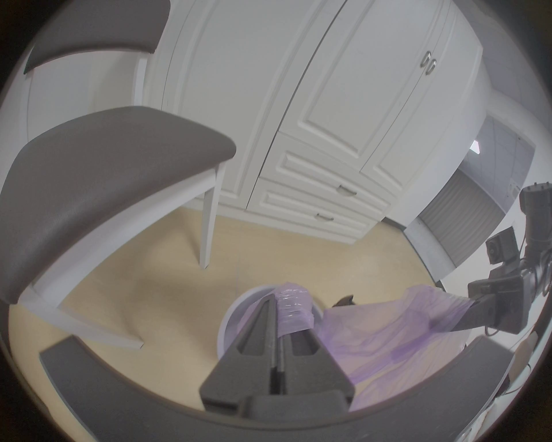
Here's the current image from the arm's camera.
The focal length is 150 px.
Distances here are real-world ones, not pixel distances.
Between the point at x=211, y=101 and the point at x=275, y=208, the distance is 499 millimeters.
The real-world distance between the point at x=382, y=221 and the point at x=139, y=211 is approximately 2247 millimeters.
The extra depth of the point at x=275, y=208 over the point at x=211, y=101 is 338 millimeters.
